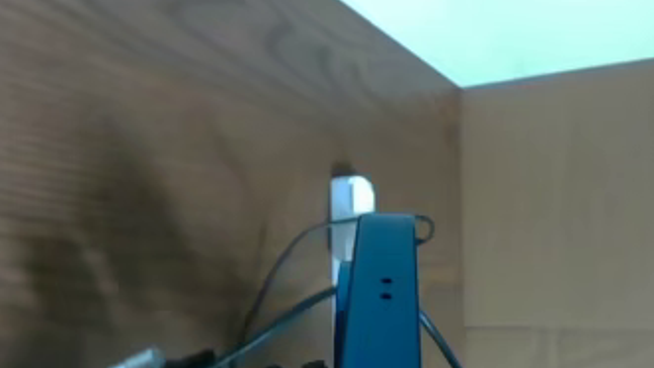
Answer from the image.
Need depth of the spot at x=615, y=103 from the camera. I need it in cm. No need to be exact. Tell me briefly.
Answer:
The spot at x=615, y=103 sits about 96 cm away.
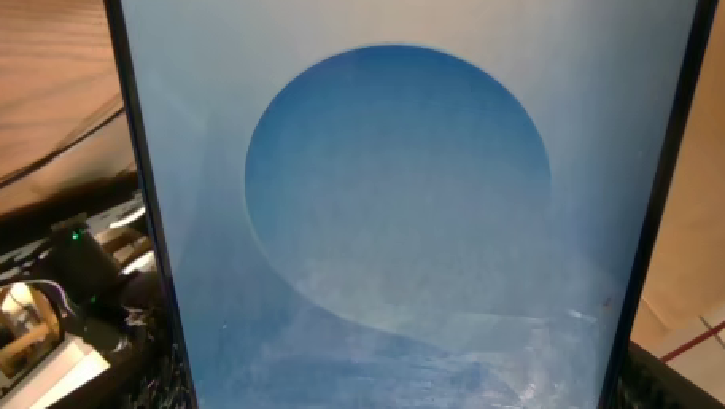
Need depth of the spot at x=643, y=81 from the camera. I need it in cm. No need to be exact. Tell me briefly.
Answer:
The spot at x=643, y=81 sits about 7 cm away.
